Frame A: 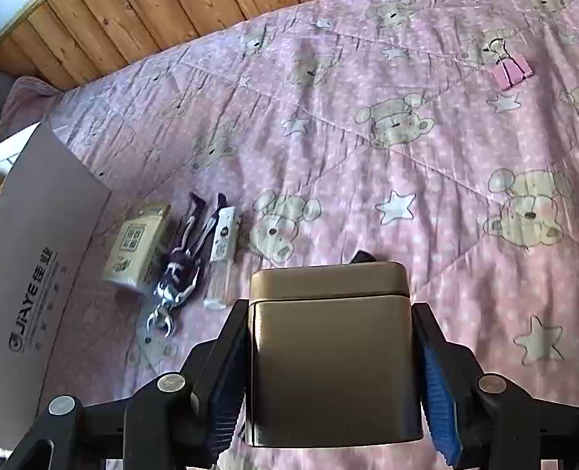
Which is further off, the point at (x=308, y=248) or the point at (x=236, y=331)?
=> The point at (x=308, y=248)
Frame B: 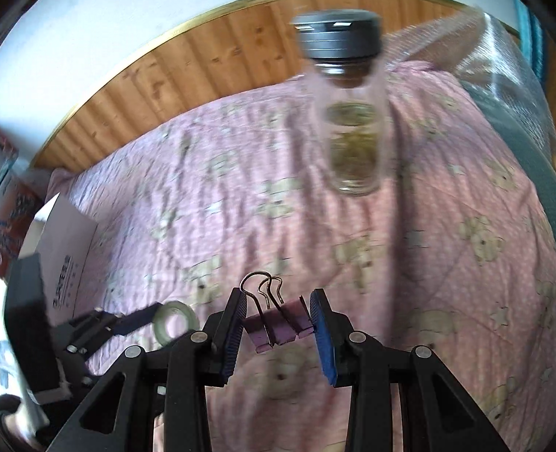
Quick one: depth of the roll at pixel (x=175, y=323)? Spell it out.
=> Eight inches
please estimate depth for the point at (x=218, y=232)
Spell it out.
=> Ten inches
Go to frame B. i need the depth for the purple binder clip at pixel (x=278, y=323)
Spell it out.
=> Four inches
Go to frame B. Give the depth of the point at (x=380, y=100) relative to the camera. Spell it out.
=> Six inches
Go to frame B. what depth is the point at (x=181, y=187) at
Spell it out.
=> Thirteen inches
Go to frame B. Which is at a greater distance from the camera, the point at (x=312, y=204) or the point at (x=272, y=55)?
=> The point at (x=272, y=55)
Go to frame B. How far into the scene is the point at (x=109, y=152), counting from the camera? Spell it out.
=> Twenty-three inches
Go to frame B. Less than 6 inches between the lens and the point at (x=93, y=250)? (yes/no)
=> No
